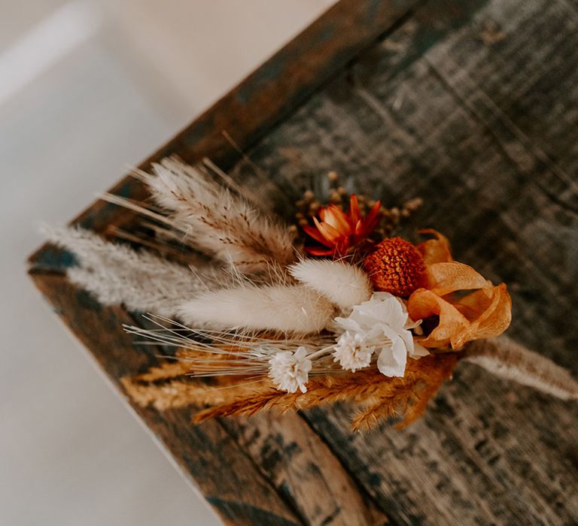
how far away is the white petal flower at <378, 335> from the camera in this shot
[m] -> Relative to the camera, the white petal flower at <378, 335> sits at a depth of 0.216 m.
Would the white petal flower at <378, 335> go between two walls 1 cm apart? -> no
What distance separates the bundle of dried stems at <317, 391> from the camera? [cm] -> From the viewpoint of this photo, the bundle of dried stems at <317, 391> is 22.1 cm away.
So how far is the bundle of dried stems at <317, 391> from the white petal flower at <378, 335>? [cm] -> In the real scene, the bundle of dried stems at <317, 391> and the white petal flower at <378, 335> are separated by 2.7 cm, point to point.
